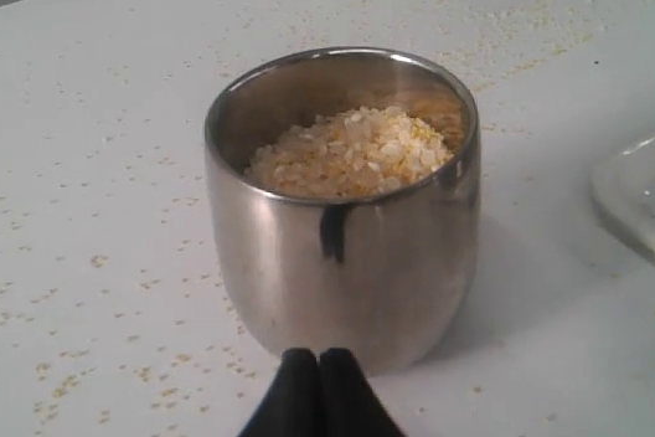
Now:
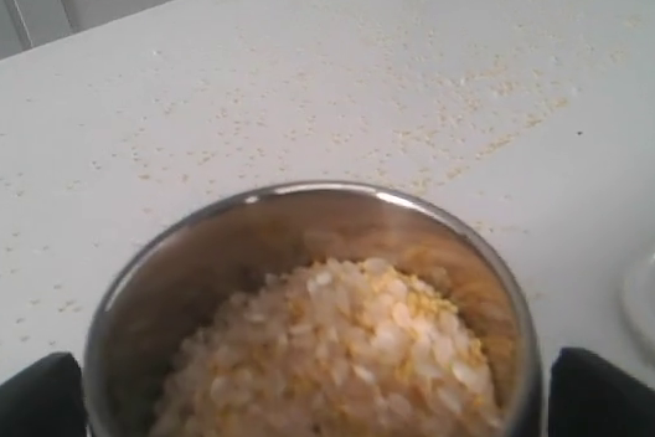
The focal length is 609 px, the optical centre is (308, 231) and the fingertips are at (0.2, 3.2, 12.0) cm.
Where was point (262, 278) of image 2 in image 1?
[313, 118]
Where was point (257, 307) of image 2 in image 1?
[308, 131]
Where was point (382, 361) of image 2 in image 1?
[386, 161]
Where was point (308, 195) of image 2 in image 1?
[348, 57]
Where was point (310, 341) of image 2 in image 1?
[341, 150]
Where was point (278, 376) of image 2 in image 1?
[318, 167]
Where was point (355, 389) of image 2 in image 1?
[366, 174]
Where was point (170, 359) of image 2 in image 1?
[248, 159]
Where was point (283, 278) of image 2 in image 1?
[328, 119]
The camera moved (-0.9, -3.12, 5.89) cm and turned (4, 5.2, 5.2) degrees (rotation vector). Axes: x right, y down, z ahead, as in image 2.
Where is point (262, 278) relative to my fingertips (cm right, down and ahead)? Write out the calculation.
Match in image 1: (313, 118)
Lens distortion: small
Corrected for the turn = (313, 118) rotated by (-4, -5.2, -5.2) degrees = (250, 164)
Disparity in y = 164 − 278 = -114 px
Pixels from centre = 164 − 231 = -67 px
Depth = (focal length × move down − pixels from centre × move ahead) ÷ disparity = (609 × (-3.12) − (-67) × 5.89) ÷ (-114) = (-1900.08 − (-394.63)) ÷ (-114) = -1505.45 ÷ (-114) = 13.2 cm
Right of the camera = (x − centre x) × depth ÷ focal length = (262 − 308) × 13.2 ÷ 609 = -1.0 cm
Down from the camera = (y − centre y) × depth ÷ focal length = (278 − 231) × 13.2 ÷ 609 = 1.0 cm
From the fingertips = (right, down, depth) − fingertips = (-1.0, 1.0, 13.2) − (0.2, 3.2, 12.0) = (-1.2, -2.2, 1.2) cm
Would the fingertips close on that exact spot? no
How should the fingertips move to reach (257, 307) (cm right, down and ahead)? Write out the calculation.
Match in image 1: (308, 131)
Lens distortion: small
Corrected for the turn = (308, 131) rotated by (-4, -5.2, -5.2) degrees = (246, 177)
Disparity in y = 177 − 307 = -130 px
Pixels from centre = 177 − 231 = -54 px
Depth = (focal length × move down − pixels from centre × move ahead) ÷ disparity = (609 × (-3.12) − (-54) × 5.89) ÷ (-130) = (-1900.08 − (-318.06)) ÷ (-130) = -1582.02 ÷ (-130) = 12.2 cm
Right of the camera = (x − centre x) × depth ÷ focal length = (257 − 308) × 12.2 ÷ 609 = -1.0 cm
Down from the camera = (y − centre y) × depth ÷ focal length = (307 − 231) × 12.2 ÷ 609 = 1.5 cm
From the fingertips = (right, down, depth) − fingertips = (-1.0, 1.5, 12.2) − (0.2, 3.2, 12.0) = (-1.2, -1.7, 0.2) cm
Would the fingertips close on that exact spot? maybe
